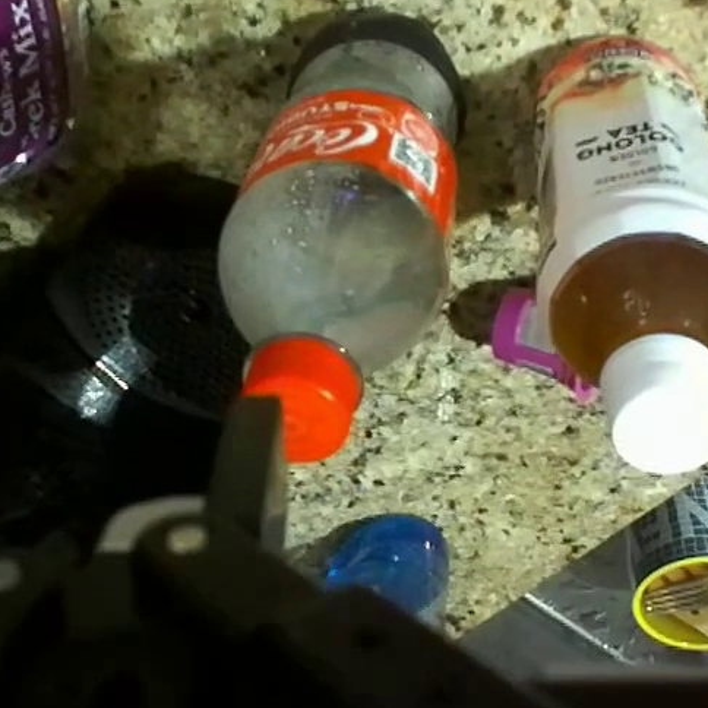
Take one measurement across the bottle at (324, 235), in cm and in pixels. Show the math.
Real span ≈ 6.6 cm
Opposite edges: (223, 228), (445, 245)
Apparent span = √((445 − 223)² + (245 − 228)²) = 223 px
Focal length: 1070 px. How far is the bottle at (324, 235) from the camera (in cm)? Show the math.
Distance from the camera = focal length × real span / apparent span = 1070 × 6.6 / 223 = 31.7 cm
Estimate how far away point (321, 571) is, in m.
0.63
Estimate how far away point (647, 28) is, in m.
0.43
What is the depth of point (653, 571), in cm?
72.1
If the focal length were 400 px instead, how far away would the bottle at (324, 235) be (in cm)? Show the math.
Distance from the camera = focal length × real span / apparent span = 400 × 6.6 / 223 = 11.8 cm
